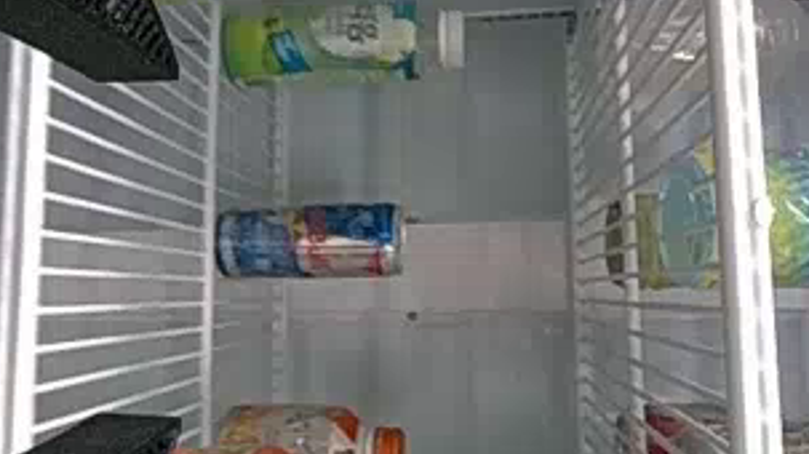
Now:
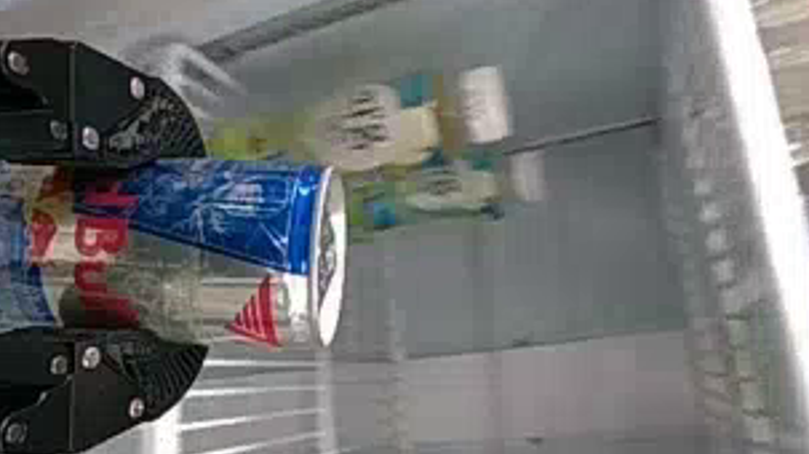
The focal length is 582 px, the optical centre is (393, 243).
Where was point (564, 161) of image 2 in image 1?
[476, 43]
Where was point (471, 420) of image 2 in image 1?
[351, 293]
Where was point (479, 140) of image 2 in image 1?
out of view
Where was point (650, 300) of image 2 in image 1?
[538, 189]
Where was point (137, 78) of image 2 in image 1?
out of view
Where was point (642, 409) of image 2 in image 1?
[516, 291]
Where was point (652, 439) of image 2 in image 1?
[521, 318]
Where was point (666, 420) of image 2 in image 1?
[536, 301]
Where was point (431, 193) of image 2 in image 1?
[346, 37]
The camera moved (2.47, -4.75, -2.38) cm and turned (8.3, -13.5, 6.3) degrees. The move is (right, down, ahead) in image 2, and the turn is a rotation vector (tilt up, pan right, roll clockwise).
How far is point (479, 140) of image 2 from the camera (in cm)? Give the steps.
Same point in image 1: out of view, so can't triangulate
Estimated depth ≈ 31.5 cm
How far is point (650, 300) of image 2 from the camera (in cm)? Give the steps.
Same point in image 1: (538, 189)
Lens distortion: small
With the camera's turn undone = (538, 189) rotated by (-8.3, 13.5, -6.3) degrees = (692, 248)
Disparity in y = 248 - 300 = -52 px
Pixels from centre = 248 - 243 = 5 px
Depth = (focal length × move down - pixels from centre × move ahead) / disparity = (582 × (-4.75) - 5 × (-2.38)) / (-52) = (-2764.5 - (-11.9)) / (-52) = -2752.6 / (-52) = 52.9 cm
